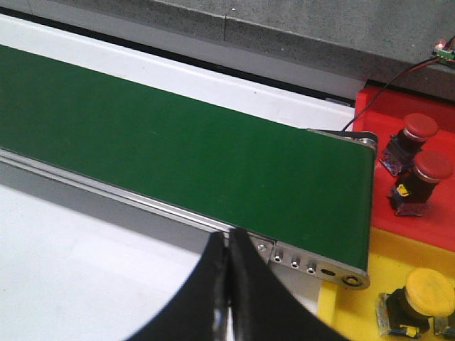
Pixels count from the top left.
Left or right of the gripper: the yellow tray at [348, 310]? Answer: Right, no doubt.
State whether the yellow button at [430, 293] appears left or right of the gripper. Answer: Looks like right.
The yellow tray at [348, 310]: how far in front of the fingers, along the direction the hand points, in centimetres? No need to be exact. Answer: Approx. 16cm.
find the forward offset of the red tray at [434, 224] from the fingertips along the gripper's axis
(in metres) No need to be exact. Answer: Roughly 0.26m.
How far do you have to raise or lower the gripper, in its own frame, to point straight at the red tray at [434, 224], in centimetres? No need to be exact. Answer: Shift 14cm down.
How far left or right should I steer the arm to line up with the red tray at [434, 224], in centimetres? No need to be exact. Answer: It comes to 23cm right.
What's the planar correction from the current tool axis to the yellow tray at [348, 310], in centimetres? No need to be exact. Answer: Shift 11cm right and 17cm down.
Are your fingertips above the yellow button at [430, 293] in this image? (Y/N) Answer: Y.
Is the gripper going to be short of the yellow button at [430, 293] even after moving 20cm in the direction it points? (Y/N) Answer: N.
